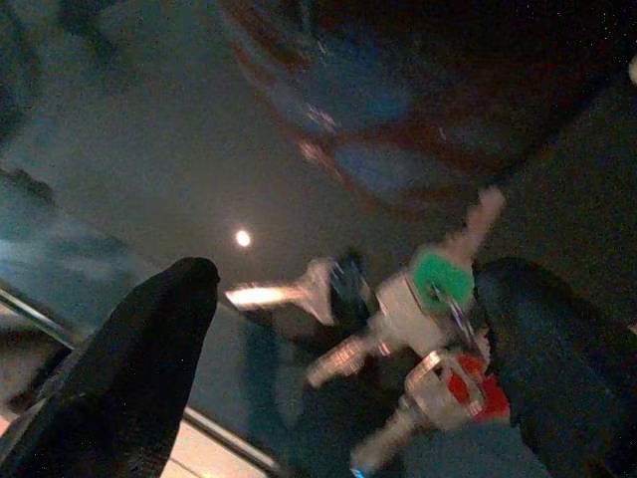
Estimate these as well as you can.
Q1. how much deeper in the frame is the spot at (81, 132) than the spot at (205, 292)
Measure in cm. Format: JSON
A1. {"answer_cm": 7.5}

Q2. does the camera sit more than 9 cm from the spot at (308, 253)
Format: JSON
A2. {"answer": true}

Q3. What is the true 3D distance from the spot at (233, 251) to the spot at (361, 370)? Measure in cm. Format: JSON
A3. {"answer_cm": 6.3}

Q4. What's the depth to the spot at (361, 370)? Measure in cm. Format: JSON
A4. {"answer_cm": 13.5}

